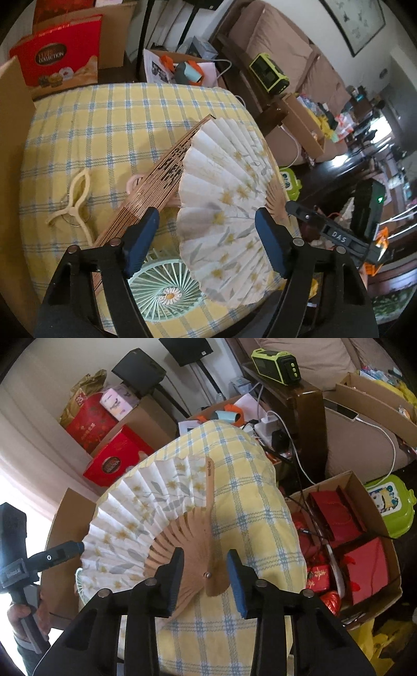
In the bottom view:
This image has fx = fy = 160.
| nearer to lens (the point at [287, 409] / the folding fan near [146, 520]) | folding fan near [146, 520] |
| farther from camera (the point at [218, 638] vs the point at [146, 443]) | point at [146, 443] |
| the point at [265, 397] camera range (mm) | 450 |
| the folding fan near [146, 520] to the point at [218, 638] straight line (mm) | 141 |
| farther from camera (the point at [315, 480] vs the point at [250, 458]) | point at [315, 480] |
